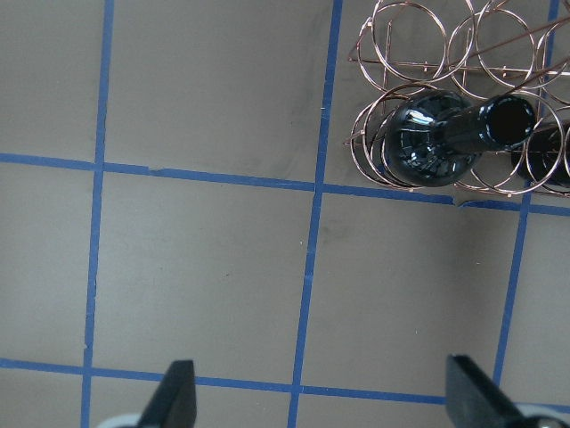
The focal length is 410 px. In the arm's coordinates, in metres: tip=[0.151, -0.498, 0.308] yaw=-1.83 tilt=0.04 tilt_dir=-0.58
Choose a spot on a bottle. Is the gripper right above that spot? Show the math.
Bottle: pixel (438, 135)
Where the gripper would land: (295, 251)
Gap right in the image ≈ 0.091 m
Gap up in the image ≈ 0.103 m
Image right, in the arm's axes = (cos(yaw), sin(yaw)) = (cos(-1.83), sin(-1.83)) = (-0.256, -0.967)
Image up, in the arm's axes = (-sin(yaw), cos(yaw)) = (0.967, -0.256)
Move = gap right · image right + gap up · image up = 0.091 · (-0.256, -0.967) + 0.103 · (0.967, -0.256) = (0.076, -0.114) m
New position = tip + move = (0.151, -0.498) + (0.076, -0.114) = (0.227, -0.612) m
Length of the move = √(0.076² + (-0.114)²) = 0.137 m
Lined up (within 0.02 m)? 0.137 ≥ 0.02, so no
